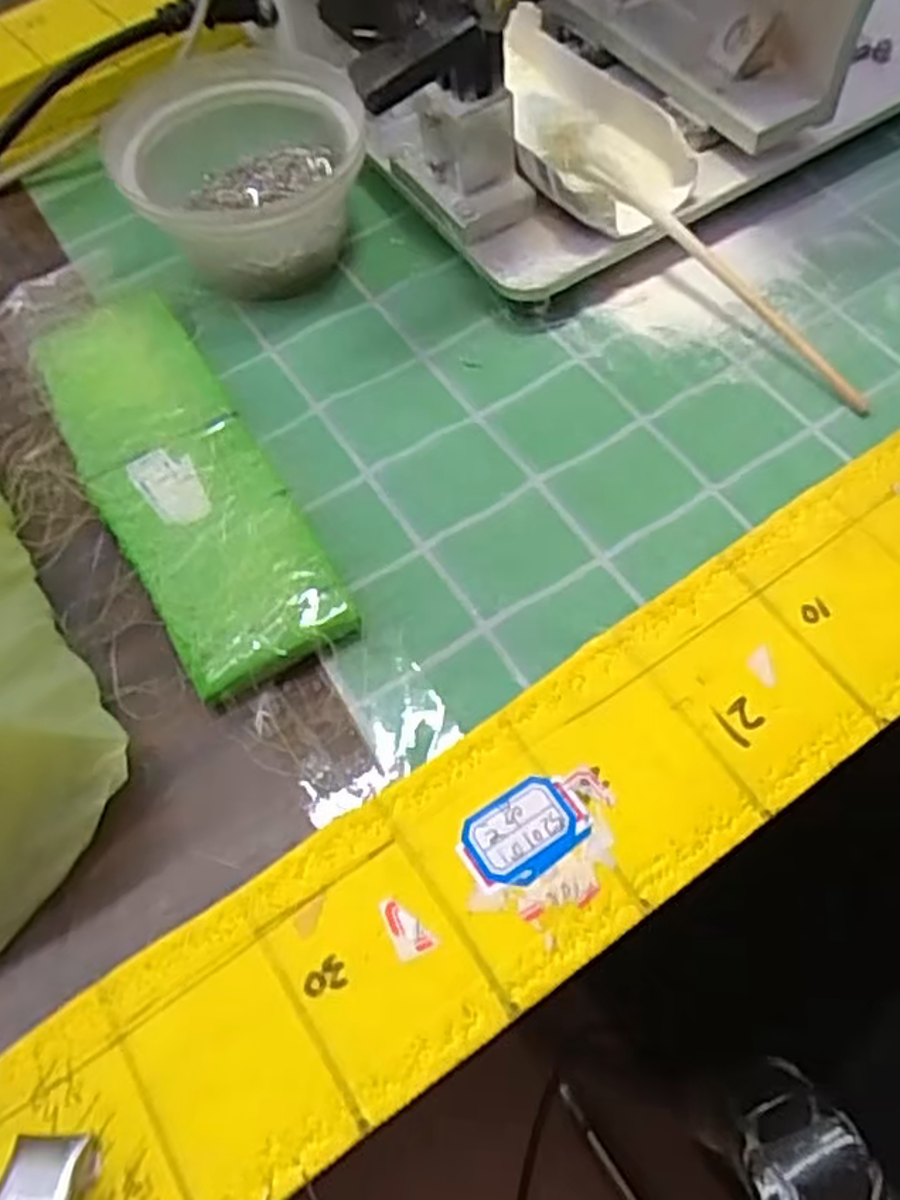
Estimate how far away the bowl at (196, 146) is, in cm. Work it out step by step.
Endpoints: (100, 153), (366, 153)
Actual span ≈ 11.0 cm
Apparent span = 366 − 100 = 266 px
Focal length ≈ 900 px
Depth = focal length × actual span ÷ apparent span = 900 × 11.0 ÷ 266 = 37.2 cm
